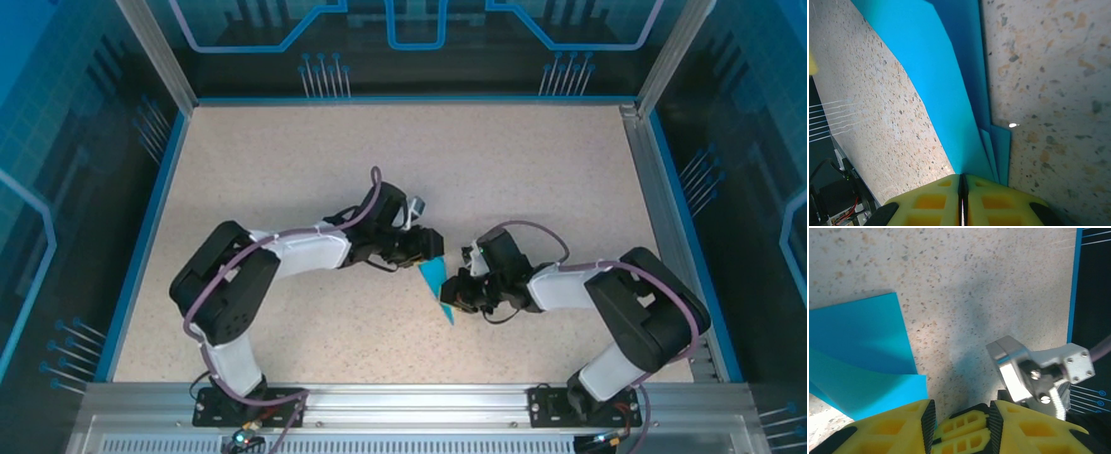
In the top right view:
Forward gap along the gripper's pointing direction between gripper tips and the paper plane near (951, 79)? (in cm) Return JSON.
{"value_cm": 0.7}
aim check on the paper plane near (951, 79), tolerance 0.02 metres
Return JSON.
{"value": false}
